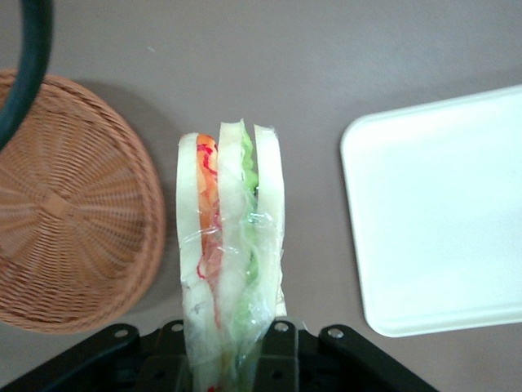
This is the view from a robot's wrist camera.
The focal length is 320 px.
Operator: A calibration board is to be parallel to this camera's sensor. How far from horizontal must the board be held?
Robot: 11°
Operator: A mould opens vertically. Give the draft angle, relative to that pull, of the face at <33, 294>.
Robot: 33°
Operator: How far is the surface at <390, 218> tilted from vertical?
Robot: 89°
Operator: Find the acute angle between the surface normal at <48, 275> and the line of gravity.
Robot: 4°
